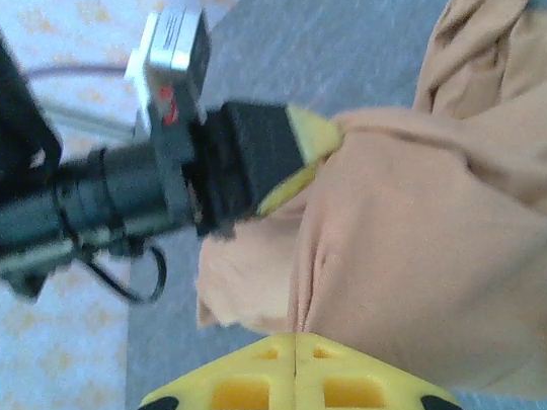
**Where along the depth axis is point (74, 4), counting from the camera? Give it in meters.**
0.600 metres

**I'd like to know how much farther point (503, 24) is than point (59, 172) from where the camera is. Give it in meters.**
0.053 metres

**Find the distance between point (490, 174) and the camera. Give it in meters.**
0.202 metres

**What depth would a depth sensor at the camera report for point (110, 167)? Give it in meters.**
0.205 metres

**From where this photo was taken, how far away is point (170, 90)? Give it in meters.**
0.212 metres

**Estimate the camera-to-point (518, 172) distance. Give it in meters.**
0.198 metres

